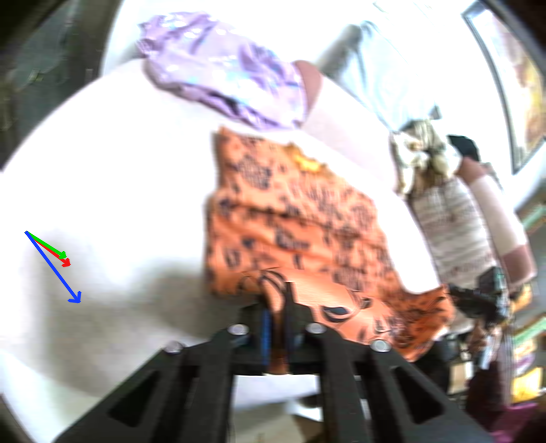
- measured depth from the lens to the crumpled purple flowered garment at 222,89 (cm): 35.8
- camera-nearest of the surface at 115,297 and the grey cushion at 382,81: surface at 115,297
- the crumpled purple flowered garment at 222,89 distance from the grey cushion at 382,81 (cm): 71.3
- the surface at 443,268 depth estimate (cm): 66.9
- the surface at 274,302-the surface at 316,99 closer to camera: surface at 274,302
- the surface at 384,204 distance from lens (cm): 68.5
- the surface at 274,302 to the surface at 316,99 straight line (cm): 69.1
